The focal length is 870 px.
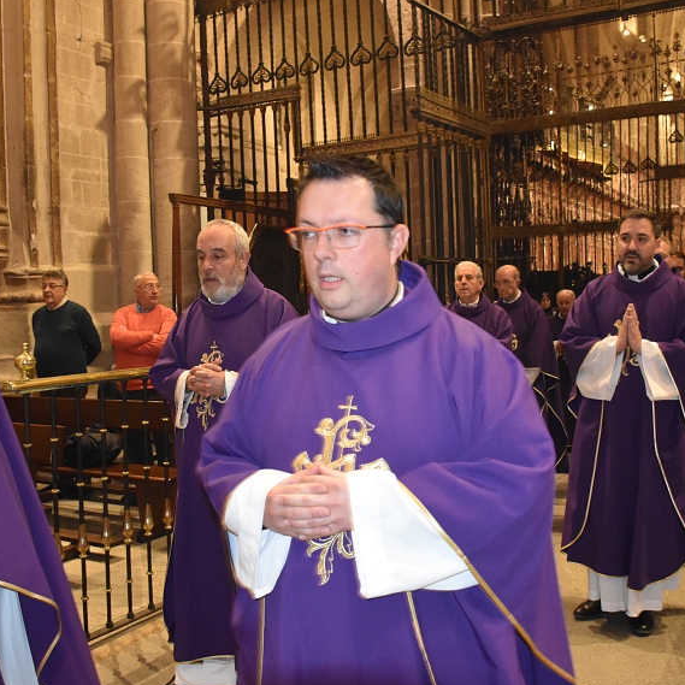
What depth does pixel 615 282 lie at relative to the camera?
191 inches

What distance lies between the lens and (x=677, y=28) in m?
20.9

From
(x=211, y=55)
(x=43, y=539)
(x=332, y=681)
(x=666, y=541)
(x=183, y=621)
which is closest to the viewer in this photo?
(x=332, y=681)

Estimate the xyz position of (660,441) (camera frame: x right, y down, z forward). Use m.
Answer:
(1.67, 0.52, 4.61)

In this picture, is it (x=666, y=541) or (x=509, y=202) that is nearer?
(x=666, y=541)

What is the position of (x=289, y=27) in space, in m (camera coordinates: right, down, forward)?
(-0.83, -4.93, 13.69)

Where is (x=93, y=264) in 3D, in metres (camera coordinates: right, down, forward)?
(-2.69, -0.85, 9.43)

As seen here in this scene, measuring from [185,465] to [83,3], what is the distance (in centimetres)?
728

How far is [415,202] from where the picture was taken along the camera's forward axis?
420 inches

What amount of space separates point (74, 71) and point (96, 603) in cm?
624

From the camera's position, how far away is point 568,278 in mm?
10266

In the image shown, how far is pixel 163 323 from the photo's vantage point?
718cm

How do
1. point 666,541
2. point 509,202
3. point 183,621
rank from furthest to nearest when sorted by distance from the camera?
1. point 509,202
2. point 666,541
3. point 183,621

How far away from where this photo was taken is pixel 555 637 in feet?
6.76

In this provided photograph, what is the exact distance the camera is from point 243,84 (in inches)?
387

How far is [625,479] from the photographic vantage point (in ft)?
15.4

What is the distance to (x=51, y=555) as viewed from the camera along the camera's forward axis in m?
2.33

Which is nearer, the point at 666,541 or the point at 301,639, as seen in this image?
the point at 301,639

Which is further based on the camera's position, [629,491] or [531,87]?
[531,87]

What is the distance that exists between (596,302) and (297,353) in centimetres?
304

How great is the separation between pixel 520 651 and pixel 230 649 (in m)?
1.88

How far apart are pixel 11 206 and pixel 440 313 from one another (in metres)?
7.58

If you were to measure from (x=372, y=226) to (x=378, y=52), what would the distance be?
672 centimetres
